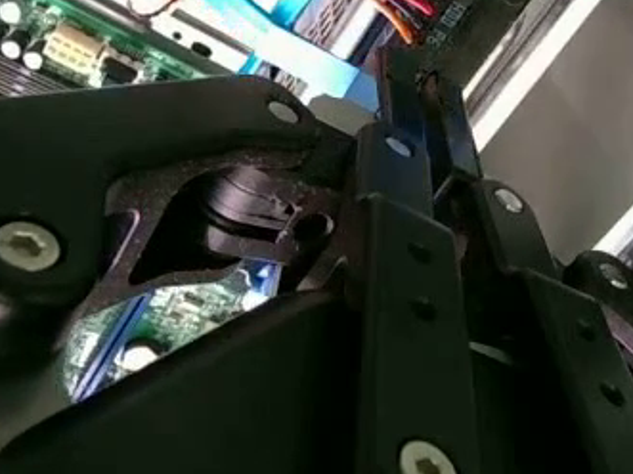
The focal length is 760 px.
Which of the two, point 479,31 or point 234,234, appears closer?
point 234,234

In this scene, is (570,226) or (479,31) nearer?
(479,31)

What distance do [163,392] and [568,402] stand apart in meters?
0.043

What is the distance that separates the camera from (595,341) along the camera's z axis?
3.67 inches

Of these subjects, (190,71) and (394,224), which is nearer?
(394,224)

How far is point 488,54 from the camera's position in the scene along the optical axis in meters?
0.167

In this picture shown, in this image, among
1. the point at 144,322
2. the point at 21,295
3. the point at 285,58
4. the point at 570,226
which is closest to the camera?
the point at 21,295

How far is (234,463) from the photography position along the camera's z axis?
0.069 meters

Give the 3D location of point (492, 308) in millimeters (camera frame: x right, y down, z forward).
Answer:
(25, 10, 106)

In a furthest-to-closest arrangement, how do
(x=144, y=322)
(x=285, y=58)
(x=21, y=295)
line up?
(x=144, y=322), (x=285, y=58), (x=21, y=295)

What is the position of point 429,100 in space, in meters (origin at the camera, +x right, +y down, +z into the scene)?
(0.022, -0.027, 0.148)

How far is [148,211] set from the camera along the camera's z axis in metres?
0.096

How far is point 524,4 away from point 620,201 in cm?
7.3

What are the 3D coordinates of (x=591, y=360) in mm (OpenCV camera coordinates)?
(33, 15, 89)

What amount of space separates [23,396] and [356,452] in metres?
0.031

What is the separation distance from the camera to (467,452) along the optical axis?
0.070m

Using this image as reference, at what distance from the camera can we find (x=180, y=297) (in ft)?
1.268

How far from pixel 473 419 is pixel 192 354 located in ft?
0.092

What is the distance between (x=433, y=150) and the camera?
0.449 ft

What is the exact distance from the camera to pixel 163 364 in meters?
0.076

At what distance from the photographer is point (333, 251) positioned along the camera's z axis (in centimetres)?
10.4

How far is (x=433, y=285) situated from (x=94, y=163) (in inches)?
1.60

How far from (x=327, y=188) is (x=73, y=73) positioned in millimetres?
229
